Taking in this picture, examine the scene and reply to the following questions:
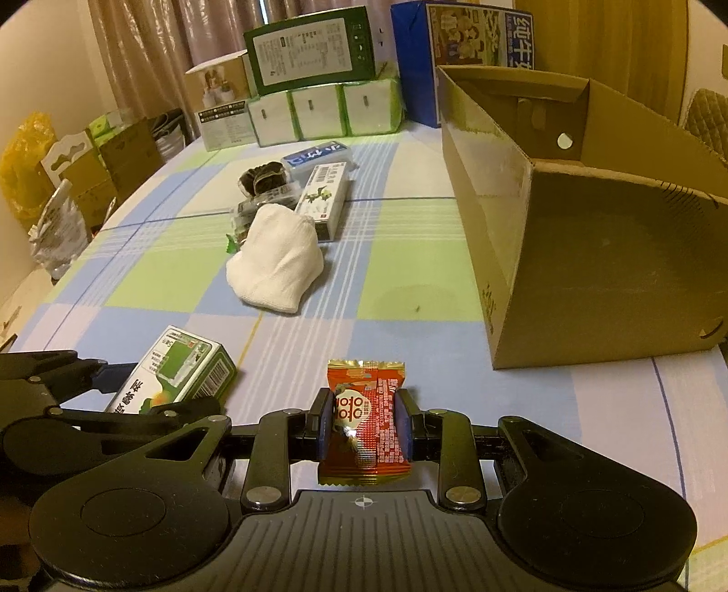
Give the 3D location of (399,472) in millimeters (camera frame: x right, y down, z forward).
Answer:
(15, 64, 127)

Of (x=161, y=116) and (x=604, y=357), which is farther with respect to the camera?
(x=161, y=116)

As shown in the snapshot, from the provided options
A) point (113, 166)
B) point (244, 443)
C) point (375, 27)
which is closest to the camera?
point (244, 443)

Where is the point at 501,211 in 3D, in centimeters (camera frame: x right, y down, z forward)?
(7.1, -5.3, 15.9)

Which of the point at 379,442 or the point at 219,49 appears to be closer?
the point at 379,442

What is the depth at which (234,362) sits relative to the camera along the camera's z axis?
0.763ft

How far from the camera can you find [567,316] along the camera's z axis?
0.159m

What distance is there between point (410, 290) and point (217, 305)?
165mm

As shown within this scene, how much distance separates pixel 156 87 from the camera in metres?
1.288

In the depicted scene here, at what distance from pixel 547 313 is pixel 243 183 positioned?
372mm

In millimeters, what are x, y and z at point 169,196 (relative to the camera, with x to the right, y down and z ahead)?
(-324, -200, 480)

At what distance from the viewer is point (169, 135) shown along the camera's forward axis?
1256mm

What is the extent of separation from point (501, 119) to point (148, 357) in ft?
1.522

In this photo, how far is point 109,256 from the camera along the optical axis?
388 mm

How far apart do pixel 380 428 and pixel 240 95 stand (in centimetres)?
62.3

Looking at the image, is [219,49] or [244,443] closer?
[244,443]

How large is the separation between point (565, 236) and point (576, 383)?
4.23 inches

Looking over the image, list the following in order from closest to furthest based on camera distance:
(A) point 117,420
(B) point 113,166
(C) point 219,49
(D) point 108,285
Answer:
(A) point 117,420 → (D) point 108,285 → (B) point 113,166 → (C) point 219,49

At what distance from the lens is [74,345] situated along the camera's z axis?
10.61 inches

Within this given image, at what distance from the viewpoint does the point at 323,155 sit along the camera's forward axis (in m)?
0.395

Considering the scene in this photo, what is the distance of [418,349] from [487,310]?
0.052 m

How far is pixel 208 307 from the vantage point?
279mm

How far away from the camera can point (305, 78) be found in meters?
0.447
